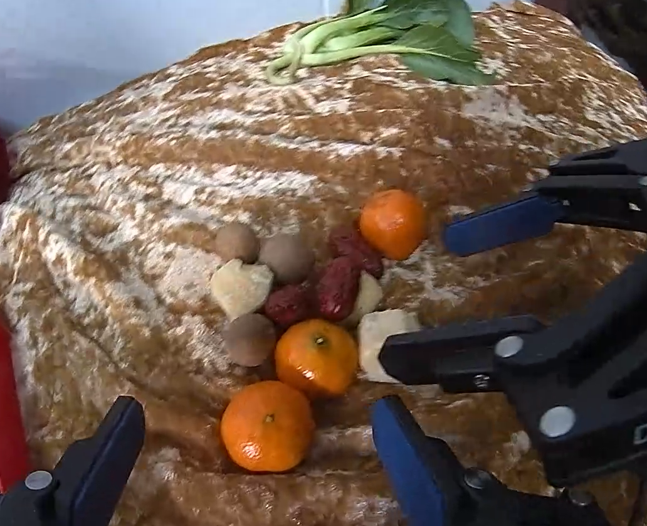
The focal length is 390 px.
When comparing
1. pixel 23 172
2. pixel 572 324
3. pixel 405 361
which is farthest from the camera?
pixel 23 172

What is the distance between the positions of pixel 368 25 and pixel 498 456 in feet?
1.143

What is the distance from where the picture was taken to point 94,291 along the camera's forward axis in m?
0.160

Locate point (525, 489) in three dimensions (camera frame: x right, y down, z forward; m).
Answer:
(0.081, 0.081, 0.114)

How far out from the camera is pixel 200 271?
181 millimetres

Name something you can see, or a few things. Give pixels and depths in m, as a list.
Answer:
- brown velvet cloth (164, 151): 0.216 m

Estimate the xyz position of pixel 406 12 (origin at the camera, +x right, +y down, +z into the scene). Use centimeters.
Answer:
(9.1, -24.4, 31.5)

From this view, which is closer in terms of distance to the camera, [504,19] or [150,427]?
[150,427]

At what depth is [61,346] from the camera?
0.464 ft

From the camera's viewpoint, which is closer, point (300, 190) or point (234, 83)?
point (300, 190)

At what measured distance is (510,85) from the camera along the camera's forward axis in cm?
28.4

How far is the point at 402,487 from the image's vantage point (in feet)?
0.271

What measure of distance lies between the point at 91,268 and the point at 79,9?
0.244 m

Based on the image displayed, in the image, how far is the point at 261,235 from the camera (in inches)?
7.68

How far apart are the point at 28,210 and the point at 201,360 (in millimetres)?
141

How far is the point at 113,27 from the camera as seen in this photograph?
25.5cm

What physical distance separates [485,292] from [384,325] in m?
0.061

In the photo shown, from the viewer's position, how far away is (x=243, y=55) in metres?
0.323
